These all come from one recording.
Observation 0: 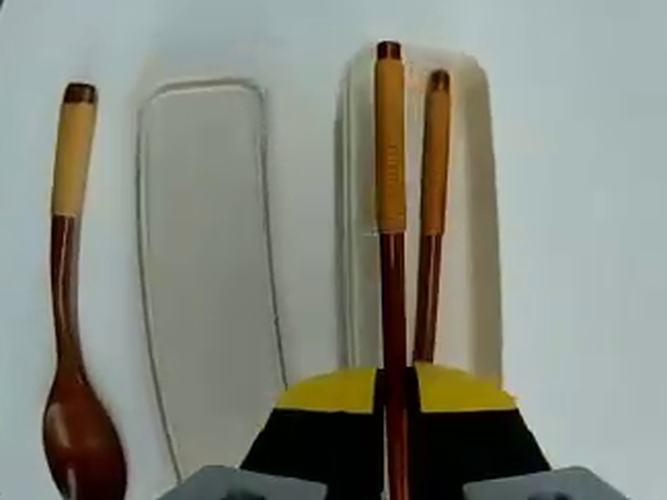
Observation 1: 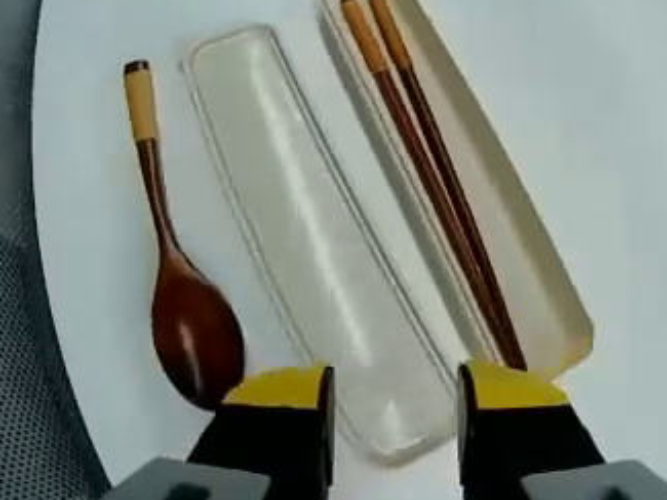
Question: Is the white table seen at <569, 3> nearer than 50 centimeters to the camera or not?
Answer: yes

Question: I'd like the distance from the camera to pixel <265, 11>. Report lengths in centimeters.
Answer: 23.0 centimeters

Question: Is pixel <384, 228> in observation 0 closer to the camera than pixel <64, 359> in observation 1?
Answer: yes

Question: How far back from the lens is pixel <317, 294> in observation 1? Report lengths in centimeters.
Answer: 19.6 centimeters

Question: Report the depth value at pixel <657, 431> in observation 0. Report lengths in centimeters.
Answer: 16.6 centimeters

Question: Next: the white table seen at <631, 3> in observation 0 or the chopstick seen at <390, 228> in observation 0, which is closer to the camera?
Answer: the chopstick

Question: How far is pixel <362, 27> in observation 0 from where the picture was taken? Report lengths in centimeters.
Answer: 16.1 centimeters

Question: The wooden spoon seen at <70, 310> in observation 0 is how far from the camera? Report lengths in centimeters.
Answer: 15.0 centimeters

